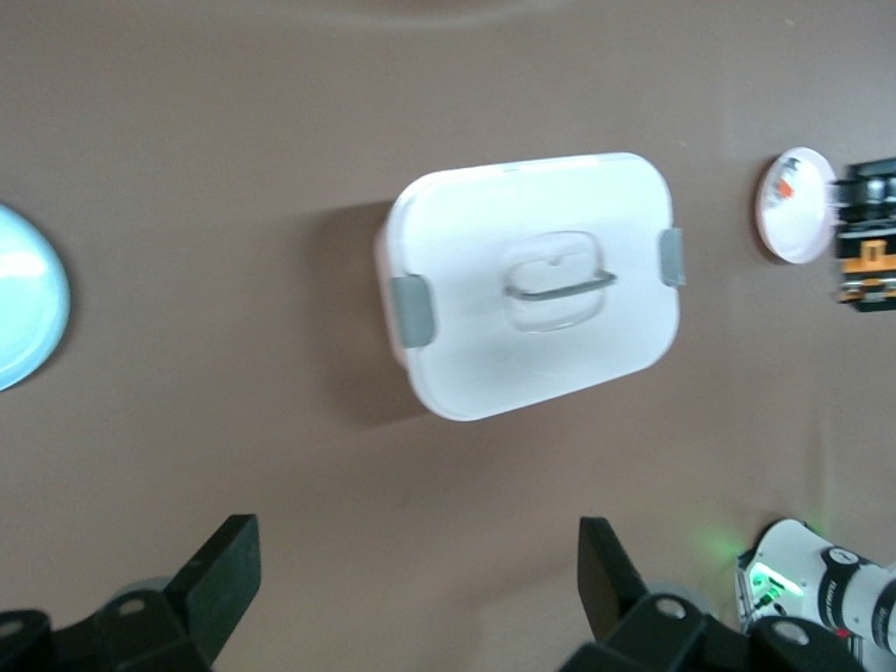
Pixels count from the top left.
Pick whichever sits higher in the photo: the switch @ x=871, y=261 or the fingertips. In the photo, the switch @ x=871, y=261 appears higher than the fingertips.
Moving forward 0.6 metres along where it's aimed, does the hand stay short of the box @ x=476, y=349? no
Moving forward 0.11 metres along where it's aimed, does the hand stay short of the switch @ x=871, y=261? yes
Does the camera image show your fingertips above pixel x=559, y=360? No.
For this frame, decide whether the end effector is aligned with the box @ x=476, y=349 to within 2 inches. yes
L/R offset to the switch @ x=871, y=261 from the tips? Looks like 12 inches right.
